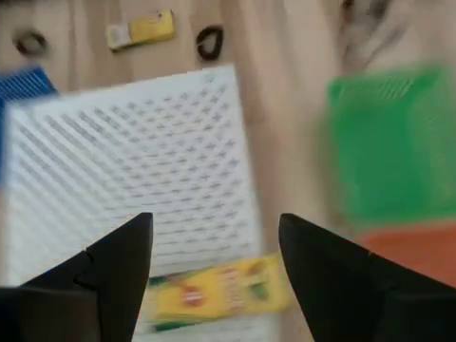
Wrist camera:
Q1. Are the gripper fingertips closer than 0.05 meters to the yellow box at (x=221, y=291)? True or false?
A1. False

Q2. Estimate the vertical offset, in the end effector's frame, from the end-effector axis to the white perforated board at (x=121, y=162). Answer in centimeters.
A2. Down by 2.9 centimeters

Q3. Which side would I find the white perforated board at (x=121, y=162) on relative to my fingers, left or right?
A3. Left

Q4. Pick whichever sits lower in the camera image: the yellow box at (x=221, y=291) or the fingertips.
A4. The yellow box at (x=221, y=291)

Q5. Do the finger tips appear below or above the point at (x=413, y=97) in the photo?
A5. Below

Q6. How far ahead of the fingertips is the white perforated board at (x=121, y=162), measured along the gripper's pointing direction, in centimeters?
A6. 15.3 centimeters

